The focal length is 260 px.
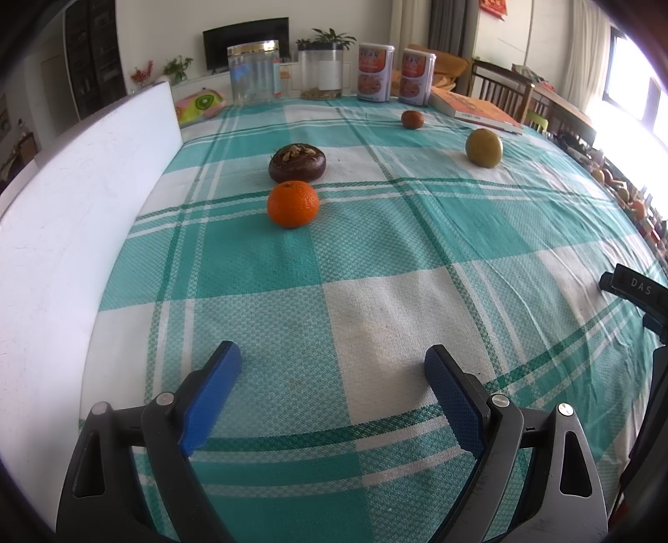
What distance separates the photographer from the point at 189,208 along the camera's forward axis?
0.187m

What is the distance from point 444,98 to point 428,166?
313 millimetres

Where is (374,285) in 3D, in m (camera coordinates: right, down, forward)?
(0.024, 0.005, 0.142)

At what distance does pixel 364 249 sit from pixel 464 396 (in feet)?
0.357

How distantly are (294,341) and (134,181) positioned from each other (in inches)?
8.17

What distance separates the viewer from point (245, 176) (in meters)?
0.215

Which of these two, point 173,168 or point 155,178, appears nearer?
point 155,178

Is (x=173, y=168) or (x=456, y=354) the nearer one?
(x=456, y=354)

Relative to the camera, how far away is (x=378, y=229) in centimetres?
17.1

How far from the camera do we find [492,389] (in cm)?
10.2

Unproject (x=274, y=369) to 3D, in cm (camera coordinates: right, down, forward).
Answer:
(-2.6, 4.3, 11.2)

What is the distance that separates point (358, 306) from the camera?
5.26 inches

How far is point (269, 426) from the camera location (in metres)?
0.096

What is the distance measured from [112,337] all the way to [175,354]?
54mm

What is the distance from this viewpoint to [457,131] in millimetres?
329

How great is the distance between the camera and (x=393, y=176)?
216mm

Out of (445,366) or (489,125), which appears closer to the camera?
(445,366)
